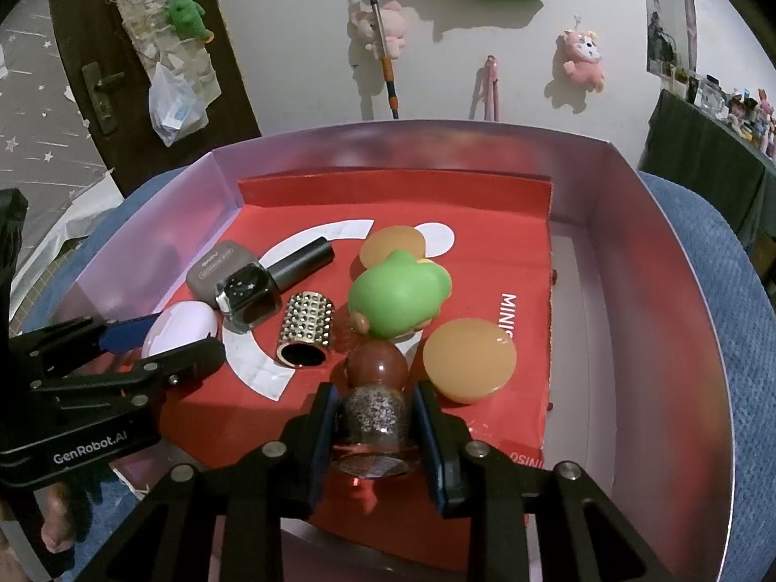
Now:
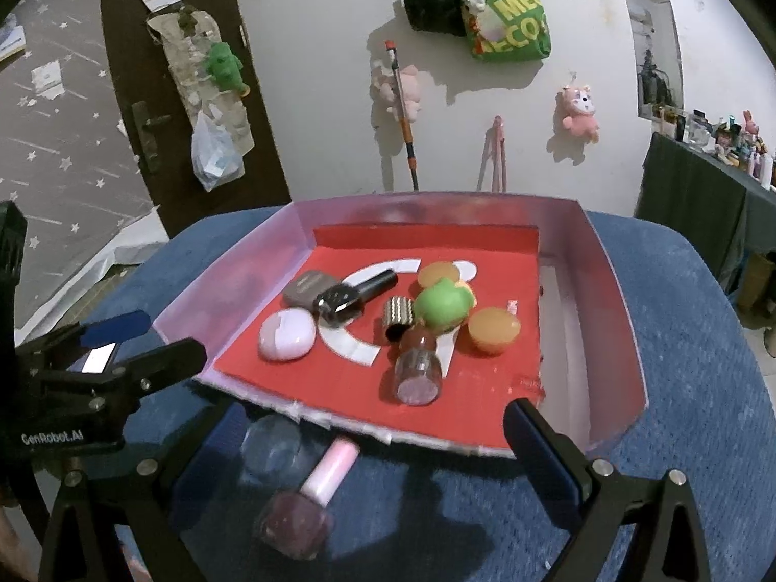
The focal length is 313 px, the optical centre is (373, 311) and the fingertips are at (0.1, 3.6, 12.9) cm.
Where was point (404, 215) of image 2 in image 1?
[359, 157]
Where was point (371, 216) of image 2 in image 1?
[315, 159]
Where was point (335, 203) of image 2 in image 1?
[266, 145]
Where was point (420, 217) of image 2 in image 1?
[382, 159]
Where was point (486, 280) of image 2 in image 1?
[469, 254]
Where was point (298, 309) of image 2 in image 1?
[196, 303]
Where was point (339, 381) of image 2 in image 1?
[229, 420]
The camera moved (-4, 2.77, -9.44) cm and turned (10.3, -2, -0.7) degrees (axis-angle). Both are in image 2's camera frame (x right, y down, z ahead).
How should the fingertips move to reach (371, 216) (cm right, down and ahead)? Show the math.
Match in image 1: (315, 159)
Lens distortion: too large to triangulate
Depth by eye ≈ 33.1 cm
Right of the camera ≈ -0.2 cm
Down from the camera ≈ -10.4 cm
Offset = (right, down, depth) - fingertips = (-0.2, -10.4, 33.1) - (0.1, 3.6, 12.9) = (-0.3, -14.0, 20.2) cm
Would closing now pinch that exact spot? no
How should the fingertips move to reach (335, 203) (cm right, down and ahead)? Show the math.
Match in image 1: (266, 145)
Lens distortion: too large to triangulate
Depth by eye ≈ 33.6 cm
Right of the camera ≈ -4.3 cm
Down from the camera ≈ -12.1 cm
Offset = (right, down, depth) - fingertips = (-4.3, -12.1, 33.6) - (0.1, 3.6, 12.9) = (-4.4, -15.7, 20.7) cm
Would closing now pinch that exact spot? no
